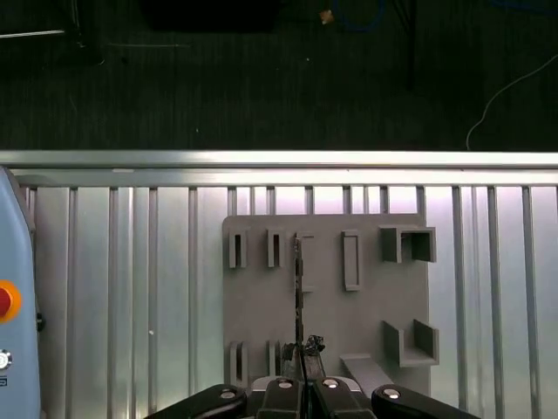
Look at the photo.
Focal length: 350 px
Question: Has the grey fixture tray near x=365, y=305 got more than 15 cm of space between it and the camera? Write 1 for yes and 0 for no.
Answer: 1

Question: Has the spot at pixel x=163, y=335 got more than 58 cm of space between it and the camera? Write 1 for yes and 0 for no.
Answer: 0

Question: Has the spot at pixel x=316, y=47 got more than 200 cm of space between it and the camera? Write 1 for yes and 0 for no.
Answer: 0

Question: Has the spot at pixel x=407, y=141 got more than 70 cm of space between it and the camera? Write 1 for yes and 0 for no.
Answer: 1

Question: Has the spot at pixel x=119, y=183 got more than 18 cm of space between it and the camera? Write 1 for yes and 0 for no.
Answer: 1

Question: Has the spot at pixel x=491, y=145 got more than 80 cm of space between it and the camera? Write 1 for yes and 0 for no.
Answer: 1

